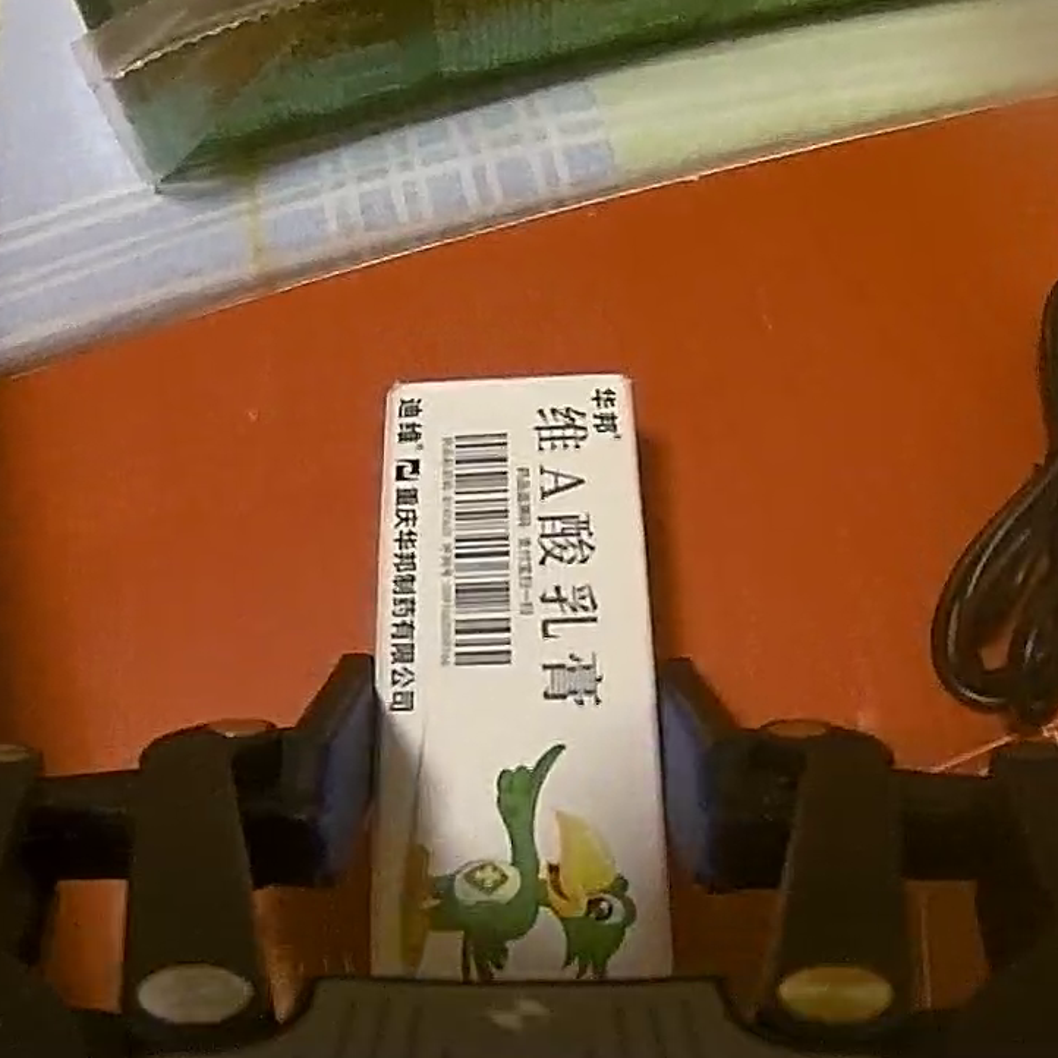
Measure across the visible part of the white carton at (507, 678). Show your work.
Physical span ≈ 3.7 cm
Edge pixels: (379, 680), (653, 676)
Span in the image = √((653 − 379)² + (680 − 676)²) = 274 px
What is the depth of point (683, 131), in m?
0.231
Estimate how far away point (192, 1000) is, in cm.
6.0
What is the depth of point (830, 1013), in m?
0.059
